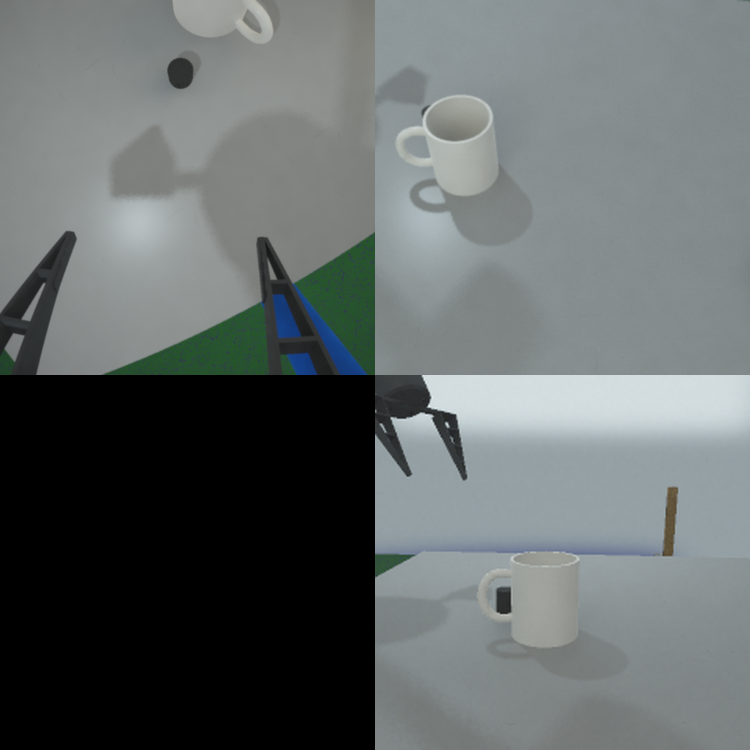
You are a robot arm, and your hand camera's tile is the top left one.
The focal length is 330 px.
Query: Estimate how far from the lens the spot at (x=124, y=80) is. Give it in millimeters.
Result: 318 millimeters
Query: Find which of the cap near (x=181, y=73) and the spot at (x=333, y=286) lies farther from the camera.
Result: The spot at (x=333, y=286)
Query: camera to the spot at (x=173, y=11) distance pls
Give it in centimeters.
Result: 31.0 centimeters
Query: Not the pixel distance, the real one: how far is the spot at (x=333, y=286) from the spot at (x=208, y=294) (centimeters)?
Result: 122.5 centimeters
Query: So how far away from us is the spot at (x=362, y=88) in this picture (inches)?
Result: 12.5 inches
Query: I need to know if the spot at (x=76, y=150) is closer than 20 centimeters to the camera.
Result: No
